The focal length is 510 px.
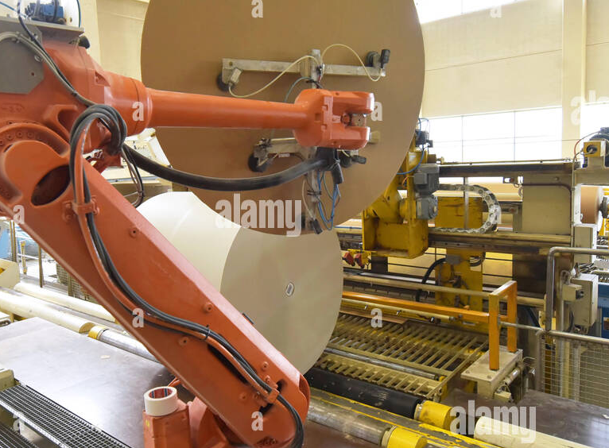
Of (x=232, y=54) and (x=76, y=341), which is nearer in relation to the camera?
(x=232, y=54)

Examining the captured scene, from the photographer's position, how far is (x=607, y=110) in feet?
39.5

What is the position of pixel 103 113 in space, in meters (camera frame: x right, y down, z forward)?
(-0.44, -0.24, 1.08)

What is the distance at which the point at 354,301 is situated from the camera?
15.2ft

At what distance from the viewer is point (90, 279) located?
1108 millimetres

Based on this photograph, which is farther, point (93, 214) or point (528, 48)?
point (528, 48)

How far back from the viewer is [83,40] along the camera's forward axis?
1221 millimetres

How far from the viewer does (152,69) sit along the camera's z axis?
1.62 m

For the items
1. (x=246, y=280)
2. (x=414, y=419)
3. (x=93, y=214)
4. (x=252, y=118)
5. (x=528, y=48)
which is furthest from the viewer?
(x=528, y=48)

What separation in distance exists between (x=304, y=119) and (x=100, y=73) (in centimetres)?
61

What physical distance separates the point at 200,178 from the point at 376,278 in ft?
14.4

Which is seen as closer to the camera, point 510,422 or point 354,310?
point 510,422

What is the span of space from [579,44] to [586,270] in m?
8.64

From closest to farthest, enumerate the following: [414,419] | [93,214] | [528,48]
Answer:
[93,214] → [414,419] → [528,48]

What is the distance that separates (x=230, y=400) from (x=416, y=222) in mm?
3751

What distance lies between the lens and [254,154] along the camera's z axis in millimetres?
1885

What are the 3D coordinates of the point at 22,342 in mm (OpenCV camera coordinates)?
(-2353, 991, 3965)

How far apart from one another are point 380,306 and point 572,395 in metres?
1.81

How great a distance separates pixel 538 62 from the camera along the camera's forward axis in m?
12.2

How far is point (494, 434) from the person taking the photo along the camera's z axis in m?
2.73

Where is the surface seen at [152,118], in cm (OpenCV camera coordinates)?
(-38, -26, 123)

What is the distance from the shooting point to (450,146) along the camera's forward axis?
551 inches

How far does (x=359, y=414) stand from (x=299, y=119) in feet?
6.71
